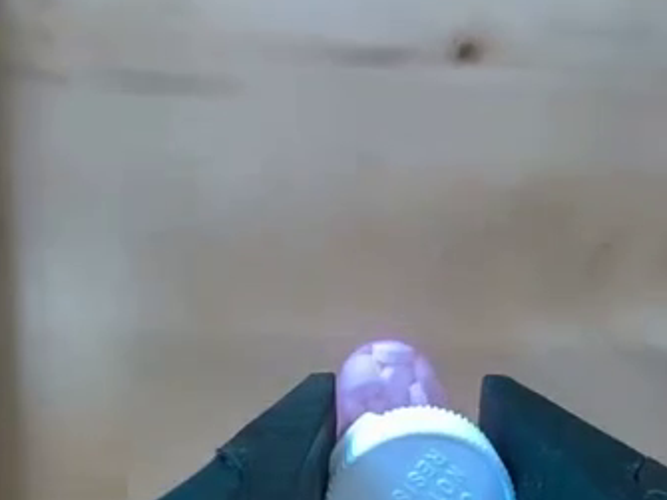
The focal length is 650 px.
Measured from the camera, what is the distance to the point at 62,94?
0.521 ft

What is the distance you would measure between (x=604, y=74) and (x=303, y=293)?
9.3cm

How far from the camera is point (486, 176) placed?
0.533 ft

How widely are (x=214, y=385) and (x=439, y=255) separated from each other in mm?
67

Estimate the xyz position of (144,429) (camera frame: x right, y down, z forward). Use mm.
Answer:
(-49, 47, 167)

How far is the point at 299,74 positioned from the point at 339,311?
0.194ft

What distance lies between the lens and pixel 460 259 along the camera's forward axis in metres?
0.164

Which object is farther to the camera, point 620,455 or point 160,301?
point 160,301

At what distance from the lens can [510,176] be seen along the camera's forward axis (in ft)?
0.533

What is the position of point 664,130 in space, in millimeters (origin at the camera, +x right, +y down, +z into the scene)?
(84, -30, 162)

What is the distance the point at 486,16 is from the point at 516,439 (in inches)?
4.39

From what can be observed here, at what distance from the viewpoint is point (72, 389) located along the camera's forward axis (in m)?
0.165

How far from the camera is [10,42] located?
6.17 inches

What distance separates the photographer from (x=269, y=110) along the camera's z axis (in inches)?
6.33

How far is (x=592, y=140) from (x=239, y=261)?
3.70 inches

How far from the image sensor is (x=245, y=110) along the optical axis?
0.527ft

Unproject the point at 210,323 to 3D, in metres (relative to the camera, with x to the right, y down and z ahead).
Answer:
(-0.031, 0.019, 0.165)

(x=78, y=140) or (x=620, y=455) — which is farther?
(x=78, y=140)

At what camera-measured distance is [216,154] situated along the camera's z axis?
0.161 meters

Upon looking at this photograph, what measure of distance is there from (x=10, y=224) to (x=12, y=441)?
0.056 m

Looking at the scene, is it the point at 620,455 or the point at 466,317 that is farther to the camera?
the point at 466,317
